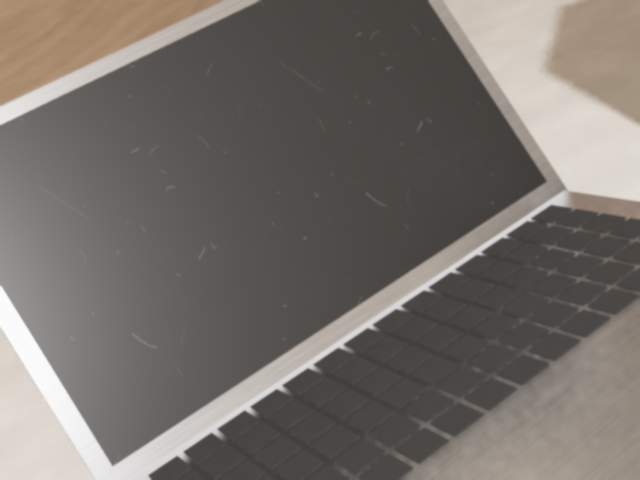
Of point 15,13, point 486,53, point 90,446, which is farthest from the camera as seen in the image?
point 486,53

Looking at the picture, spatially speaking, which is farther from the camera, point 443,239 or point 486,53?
point 486,53

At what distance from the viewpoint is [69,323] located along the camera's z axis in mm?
465

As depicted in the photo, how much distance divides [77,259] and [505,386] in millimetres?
207

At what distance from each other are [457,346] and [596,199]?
0.142m

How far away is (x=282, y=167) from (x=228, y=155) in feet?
0.095

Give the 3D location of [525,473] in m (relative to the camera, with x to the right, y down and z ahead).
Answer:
(0.074, 0.084, 0.361)

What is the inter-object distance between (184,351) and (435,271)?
0.141m

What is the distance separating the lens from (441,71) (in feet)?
1.844

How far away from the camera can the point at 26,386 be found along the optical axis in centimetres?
62.5

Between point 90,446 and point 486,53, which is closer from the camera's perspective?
point 90,446

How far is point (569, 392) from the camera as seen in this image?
1.296 feet

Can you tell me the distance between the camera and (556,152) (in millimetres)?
655

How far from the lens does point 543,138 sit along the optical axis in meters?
0.686

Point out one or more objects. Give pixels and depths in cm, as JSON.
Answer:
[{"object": "laptop", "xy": [314, 259], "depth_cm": 51.0}]

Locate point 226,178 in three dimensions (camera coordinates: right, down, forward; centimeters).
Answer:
(-4.7, -3.1, 50.6)

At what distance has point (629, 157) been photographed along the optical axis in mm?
606

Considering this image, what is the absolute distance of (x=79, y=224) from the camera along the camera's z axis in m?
0.478
